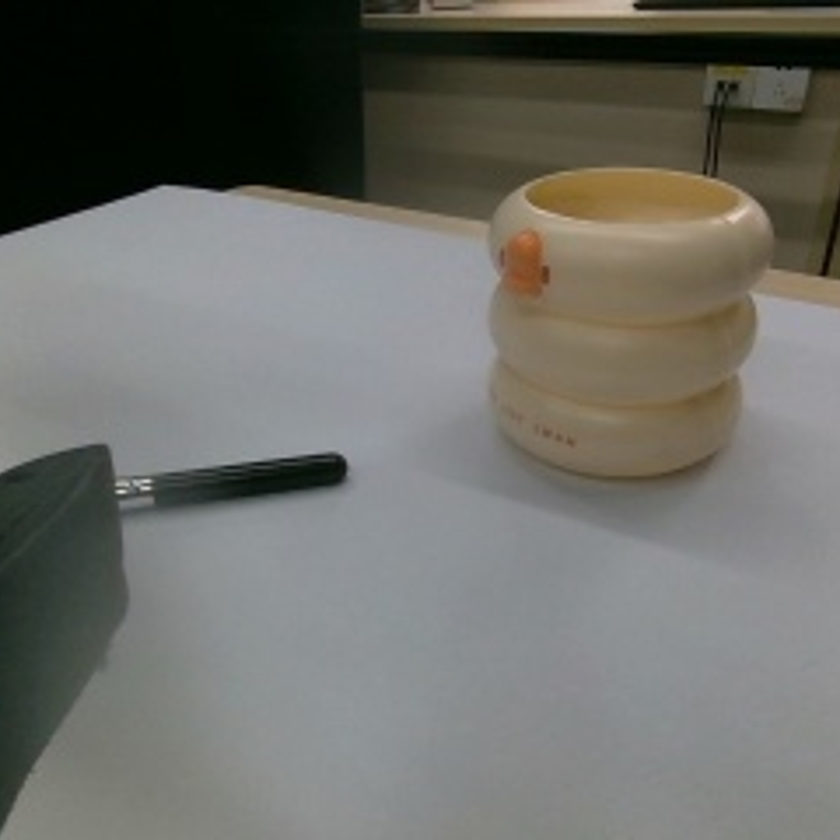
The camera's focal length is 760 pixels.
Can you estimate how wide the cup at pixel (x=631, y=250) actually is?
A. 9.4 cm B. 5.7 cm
A
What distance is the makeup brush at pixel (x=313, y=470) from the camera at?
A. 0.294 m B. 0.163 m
A
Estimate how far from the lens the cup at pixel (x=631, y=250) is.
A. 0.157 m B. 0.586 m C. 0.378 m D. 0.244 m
D
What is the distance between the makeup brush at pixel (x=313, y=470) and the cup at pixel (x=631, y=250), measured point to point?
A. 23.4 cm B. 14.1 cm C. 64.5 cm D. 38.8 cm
B
